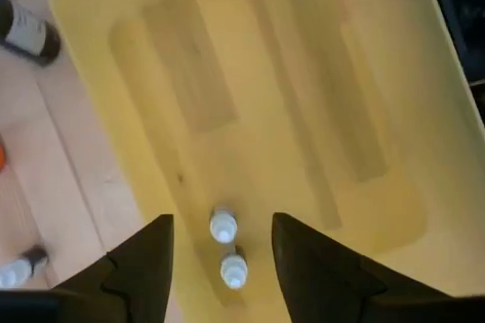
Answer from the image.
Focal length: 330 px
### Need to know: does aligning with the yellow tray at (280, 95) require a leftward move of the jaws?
no

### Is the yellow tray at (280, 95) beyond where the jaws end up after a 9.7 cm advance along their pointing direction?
yes

